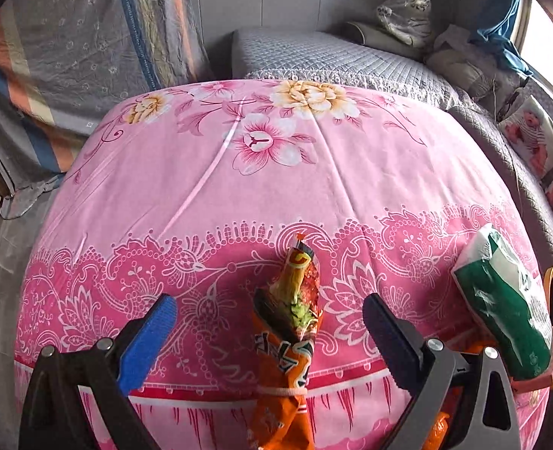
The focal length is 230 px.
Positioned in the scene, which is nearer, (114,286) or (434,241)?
(114,286)

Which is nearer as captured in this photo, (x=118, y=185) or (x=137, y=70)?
(x=118, y=185)

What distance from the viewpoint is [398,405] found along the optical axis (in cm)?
11.5

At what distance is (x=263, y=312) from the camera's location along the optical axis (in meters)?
0.125

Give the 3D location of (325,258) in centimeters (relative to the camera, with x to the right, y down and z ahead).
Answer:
(3.8, 2.6, 17.7)

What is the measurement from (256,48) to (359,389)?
111.4 centimetres

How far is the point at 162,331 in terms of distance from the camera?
0.300 feet

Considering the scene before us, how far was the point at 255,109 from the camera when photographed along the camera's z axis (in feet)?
0.914

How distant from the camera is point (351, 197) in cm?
21.0

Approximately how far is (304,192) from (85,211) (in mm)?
232

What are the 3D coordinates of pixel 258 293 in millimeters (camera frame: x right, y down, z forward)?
(-11, 40, 134)

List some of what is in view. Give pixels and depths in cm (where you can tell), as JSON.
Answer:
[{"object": "crumpled orange snack wrapper", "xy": [288, 357], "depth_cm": 11.0}, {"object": "green-and-white plastic pack", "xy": [505, 308]}, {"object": "pink floral bedspread", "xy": [271, 180], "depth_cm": 21.5}]

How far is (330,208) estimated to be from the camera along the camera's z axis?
202mm

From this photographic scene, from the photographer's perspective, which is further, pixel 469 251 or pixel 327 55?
pixel 327 55

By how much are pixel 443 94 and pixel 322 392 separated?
1.270 metres

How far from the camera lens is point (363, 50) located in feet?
3.263

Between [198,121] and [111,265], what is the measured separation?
0.198 meters

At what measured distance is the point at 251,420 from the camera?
103 millimetres
